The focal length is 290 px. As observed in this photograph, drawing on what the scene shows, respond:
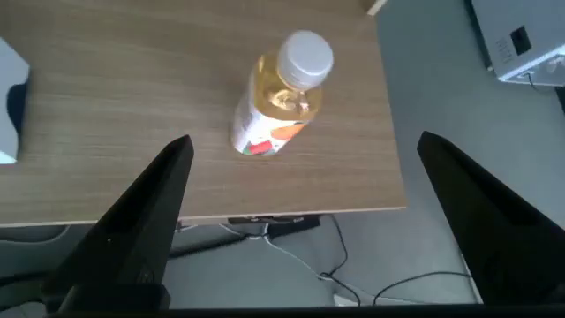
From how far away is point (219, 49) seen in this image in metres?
0.387

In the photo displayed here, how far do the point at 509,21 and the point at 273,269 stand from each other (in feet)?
6.608

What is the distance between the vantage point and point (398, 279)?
123.4 centimetres

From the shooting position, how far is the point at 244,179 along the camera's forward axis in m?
0.356

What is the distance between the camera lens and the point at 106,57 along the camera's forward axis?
13.14 inches

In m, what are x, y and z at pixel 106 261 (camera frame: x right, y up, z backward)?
(-0.041, -0.024, -0.065)

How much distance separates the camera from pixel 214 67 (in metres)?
0.379

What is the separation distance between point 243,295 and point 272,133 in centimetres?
87.5

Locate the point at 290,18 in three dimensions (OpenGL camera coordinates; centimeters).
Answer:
(1.3, 21.5, -44.3)

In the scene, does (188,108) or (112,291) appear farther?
(188,108)

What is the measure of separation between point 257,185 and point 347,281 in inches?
37.69

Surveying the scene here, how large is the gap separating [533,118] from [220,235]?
211.9 centimetres

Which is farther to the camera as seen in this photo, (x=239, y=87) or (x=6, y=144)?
(x=239, y=87)

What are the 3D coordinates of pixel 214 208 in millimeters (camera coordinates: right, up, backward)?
(-80, -61, -336)

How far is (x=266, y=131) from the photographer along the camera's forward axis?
0.273m

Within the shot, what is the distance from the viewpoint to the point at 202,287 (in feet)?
3.099

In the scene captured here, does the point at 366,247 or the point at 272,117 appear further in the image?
the point at 366,247

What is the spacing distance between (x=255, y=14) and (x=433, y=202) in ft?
4.364

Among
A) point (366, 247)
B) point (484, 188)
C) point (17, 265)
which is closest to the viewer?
point (484, 188)

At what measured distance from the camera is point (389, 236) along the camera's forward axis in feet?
4.167

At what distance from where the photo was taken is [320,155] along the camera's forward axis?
1.317 feet

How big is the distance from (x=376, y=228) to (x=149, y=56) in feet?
3.799

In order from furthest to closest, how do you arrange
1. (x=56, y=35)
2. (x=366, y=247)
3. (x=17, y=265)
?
1. (x=366, y=247)
2. (x=17, y=265)
3. (x=56, y=35)
